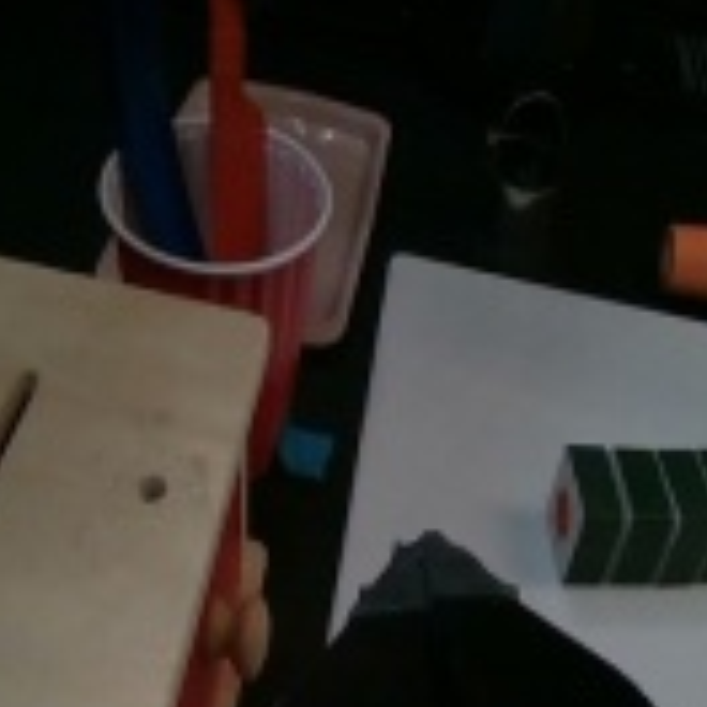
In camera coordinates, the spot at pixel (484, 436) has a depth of 47.7 cm.
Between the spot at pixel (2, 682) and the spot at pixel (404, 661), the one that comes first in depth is the spot at pixel (404, 661).
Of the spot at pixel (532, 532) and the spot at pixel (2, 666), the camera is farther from the spot at pixel (532, 532).
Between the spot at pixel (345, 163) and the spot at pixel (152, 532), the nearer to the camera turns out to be the spot at pixel (152, 532).
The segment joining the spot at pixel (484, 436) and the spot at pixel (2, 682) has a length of 30.3 cm.
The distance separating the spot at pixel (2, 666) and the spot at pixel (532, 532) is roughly 27.9 cm.
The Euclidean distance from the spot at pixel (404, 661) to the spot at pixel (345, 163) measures 56.1 cm.
